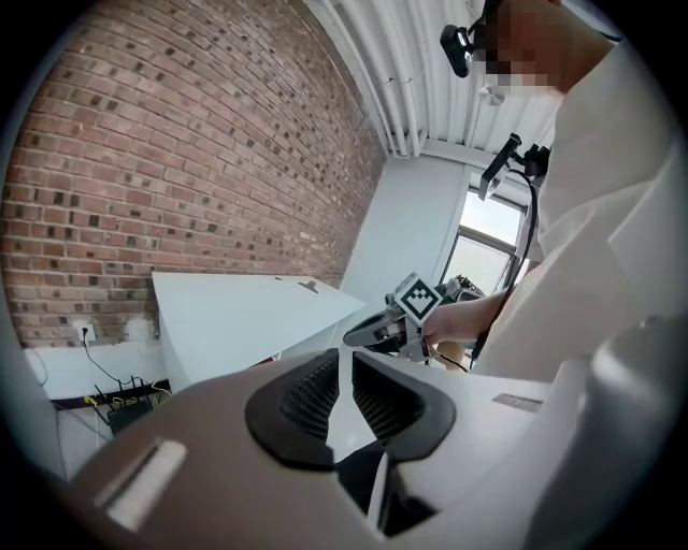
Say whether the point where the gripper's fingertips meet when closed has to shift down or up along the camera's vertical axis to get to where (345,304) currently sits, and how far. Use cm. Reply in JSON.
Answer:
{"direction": "down", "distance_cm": 17.1}

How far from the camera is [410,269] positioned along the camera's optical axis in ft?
6.167

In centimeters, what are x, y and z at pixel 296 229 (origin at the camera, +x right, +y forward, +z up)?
(-35.5, 115.7, 32.2)

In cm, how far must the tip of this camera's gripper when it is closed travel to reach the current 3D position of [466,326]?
26.2

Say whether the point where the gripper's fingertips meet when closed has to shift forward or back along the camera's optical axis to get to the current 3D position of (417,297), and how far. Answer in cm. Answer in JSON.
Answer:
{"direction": "forward", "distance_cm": 14.9}

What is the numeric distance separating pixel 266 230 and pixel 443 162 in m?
2.283

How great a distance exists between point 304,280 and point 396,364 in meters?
1.264

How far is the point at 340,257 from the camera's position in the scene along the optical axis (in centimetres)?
190.5

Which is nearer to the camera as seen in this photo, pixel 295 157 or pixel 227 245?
pixel 227 245

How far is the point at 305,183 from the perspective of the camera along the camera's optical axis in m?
1.055

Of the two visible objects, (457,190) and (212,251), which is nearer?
(212,251)

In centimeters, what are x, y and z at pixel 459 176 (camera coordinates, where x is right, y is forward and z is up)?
(146.8, 162.1, 121.9)

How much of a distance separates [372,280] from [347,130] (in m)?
1.669

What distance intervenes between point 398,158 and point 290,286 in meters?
2.210

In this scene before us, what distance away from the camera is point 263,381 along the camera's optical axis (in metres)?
0.062

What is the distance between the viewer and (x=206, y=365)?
10.71 inches

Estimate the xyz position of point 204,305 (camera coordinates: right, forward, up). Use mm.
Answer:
(-493, 465, -118)

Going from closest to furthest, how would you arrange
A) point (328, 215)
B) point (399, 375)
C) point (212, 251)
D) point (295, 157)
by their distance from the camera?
point (399, 375), point (212, 251), point (295, 157), point (328, 215)

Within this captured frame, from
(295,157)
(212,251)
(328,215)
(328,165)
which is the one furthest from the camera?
(328,215)

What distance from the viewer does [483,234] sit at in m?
1.729

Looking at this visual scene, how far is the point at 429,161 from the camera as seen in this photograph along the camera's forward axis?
1.768 meters

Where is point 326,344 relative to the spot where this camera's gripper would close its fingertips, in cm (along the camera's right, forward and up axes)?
(-12.8, 93.7, -43.8)

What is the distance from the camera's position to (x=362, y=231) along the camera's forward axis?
2.115m

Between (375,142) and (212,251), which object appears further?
(375,142)

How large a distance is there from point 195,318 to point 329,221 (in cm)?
129.2

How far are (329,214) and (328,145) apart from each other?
0.582 m

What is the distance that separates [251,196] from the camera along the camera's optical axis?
2.521ft
